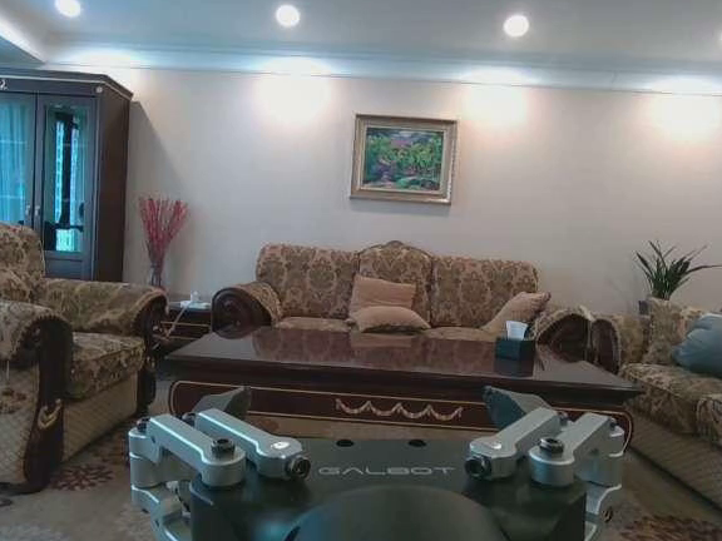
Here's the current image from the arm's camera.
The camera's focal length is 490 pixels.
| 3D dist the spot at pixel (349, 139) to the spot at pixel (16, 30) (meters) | 2.61 |
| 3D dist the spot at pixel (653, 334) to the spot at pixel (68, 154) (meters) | 4.03 |
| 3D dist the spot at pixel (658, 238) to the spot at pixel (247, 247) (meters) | 3.24 |
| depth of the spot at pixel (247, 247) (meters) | 3.93 |
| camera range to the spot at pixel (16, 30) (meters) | 3.61 |
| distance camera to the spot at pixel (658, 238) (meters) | 3.90 |
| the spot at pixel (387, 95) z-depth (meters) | 3.91 |
